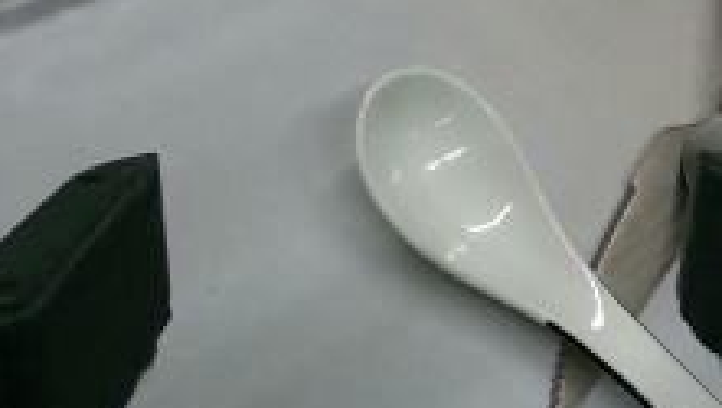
Pick the nearer of pixel (619, 341) and pixel (645, 151). Reply in plain English.
Answer:
That would be pixel (619, 341).
Which is nearer to the camera, would you say: pixel (612, 207) or pixel (17, 350)? Reply in plain English.
Answer:
The closer one is pixel (17, 350).
What's the camera's distance to pixel (697, 89)? Reply in plain English.
Answer:
The camera is 21.7 centimeters from pixel (697, 89).
what depth is pixel (194, 266) at
Reply in plain English.
Answer:
Looks like 16.4 centimeters.
If I'm looking through this camera, how far away is pixel (377, 27)? Reply in plain English.
Answer:
Depth: 20.7 centimeters.
